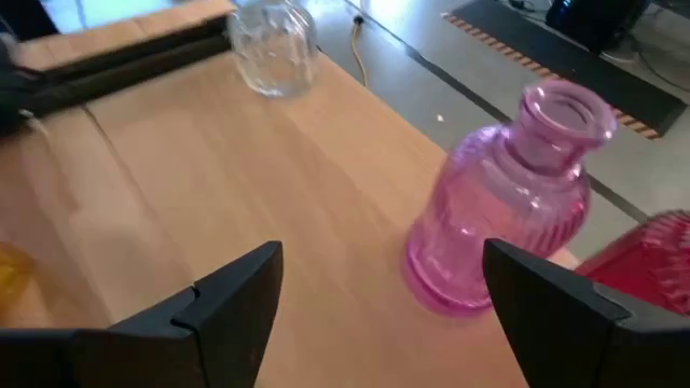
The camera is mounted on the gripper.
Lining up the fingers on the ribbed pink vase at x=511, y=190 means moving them 5.6 cm to the right and 0.6 cm up.
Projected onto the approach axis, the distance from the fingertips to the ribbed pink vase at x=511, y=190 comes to 4.2 cm.
